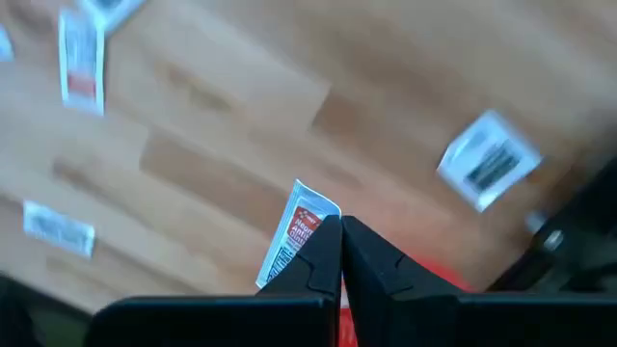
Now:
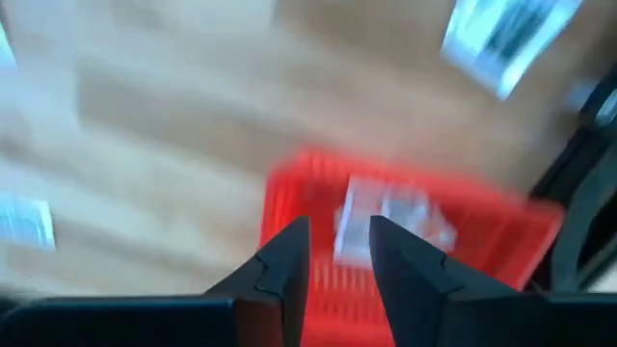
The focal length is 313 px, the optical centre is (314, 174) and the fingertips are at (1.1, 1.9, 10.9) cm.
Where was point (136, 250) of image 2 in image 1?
[156, 270]
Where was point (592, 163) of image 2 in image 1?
[539, 275]
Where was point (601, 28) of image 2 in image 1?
[554, 180]
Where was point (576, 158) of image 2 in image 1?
[528, 268]
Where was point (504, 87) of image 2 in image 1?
[481, 205]
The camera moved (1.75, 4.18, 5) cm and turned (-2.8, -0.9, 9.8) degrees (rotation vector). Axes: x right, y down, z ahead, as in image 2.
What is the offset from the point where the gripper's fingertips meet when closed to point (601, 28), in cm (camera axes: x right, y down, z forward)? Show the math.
In image 1: (554, 180)
Lens distortion: small
Corrected for the turn = (554, 180) rotated by (2.8, 0.9, -9.8) degrees = (559, 123)
Disparity in y = 123 - 28 = 95 px
Pixels from centre = 123 - 174 = -51 px
Depth = (focal length * move down - pixels from centre * move ahead) / disparity = (313 * 4.18 - (-51) * 5) / 95 = (1308.34 - (-255)) / 95 = 1563.34 / 95 = 16.5 cm
Right of the camera ≈ 15.3 cm
Down from the camera ≈ -7.8 cm
Offset = (right, down, depth) - fingertips = (15.3, -7.8, 16.5) - (1.1, 1.9, 10.9) = (14.2, -9.7, 5.6) cm
Would the fingertips close on that exact spot? no
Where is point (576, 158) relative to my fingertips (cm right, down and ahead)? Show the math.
In image 1: (528, 268)
Lens distortion: small
Corrected for the turn = (528, 268) rotated by (2.8, 0.9, -9.8) degrees = (545, 215)
Disparity in y = 215 - 158 = 57 px
Pixels from centre = 215 - 174 = 41 px
Depth = (focal length * move down - pixels from centre * move ahead) / disparity = (313 * 4.18 - 41 * 5) / 57 = (1308.34 - 205) / 57 = 1103.34 / 57 = 19.4 cm
Right of the camera ≈ 16.5 cm
Down from the camera ≈ -1.0 cm
Offset = (right, down, depth) - fingertips = (16.5, -1.0, 19.4) - (1.1, 1.9, 10.9) = (15.4, -2.9, 8.5) cm
Would the fingertips close on that exact spot? no
